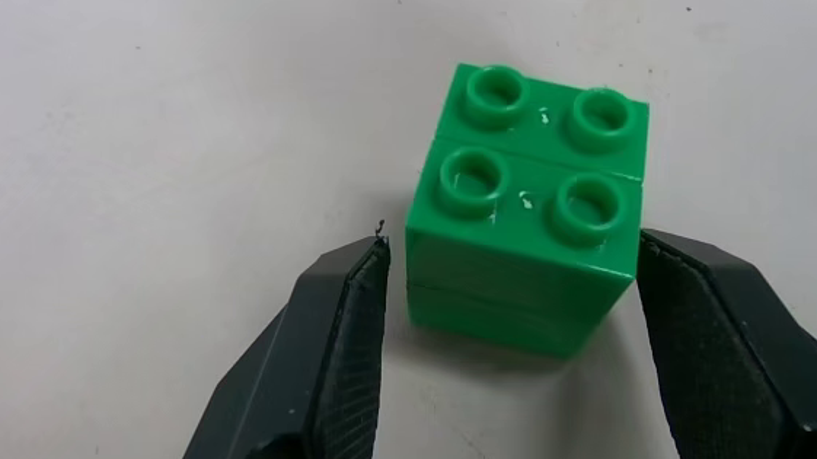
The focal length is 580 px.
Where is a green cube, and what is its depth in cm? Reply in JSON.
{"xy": [525, 214], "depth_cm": 8.6}
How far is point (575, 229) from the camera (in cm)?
8.1
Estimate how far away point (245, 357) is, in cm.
7.0
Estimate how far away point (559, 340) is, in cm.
10.0
